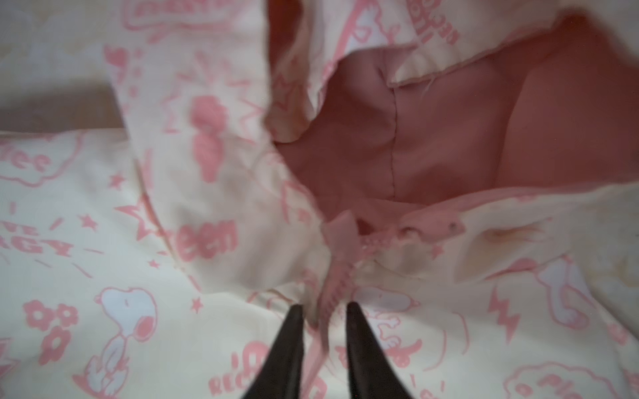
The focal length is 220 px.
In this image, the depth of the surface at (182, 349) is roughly 0.120 meters.
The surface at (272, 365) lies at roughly 0.064 meters from the camera.
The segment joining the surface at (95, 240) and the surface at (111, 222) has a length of 0.017 meters.
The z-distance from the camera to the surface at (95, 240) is 0.106 meters.
